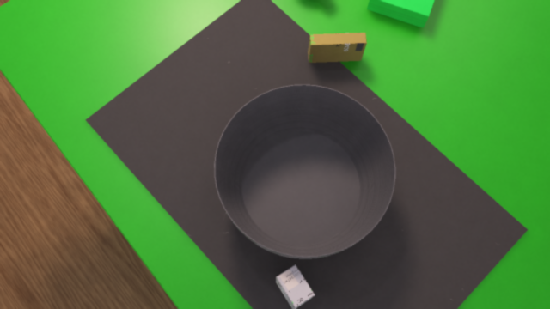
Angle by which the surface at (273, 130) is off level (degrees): 58°
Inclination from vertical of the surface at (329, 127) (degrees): 29°
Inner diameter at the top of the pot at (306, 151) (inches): 9.8 inches
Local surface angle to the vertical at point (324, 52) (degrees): 0°
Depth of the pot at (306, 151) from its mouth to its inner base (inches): 4.1 inches
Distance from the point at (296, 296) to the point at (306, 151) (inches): 9.7 inches
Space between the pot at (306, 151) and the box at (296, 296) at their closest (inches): 0.3 inches
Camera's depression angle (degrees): 71°
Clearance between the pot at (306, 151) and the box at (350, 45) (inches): 4.0 inches
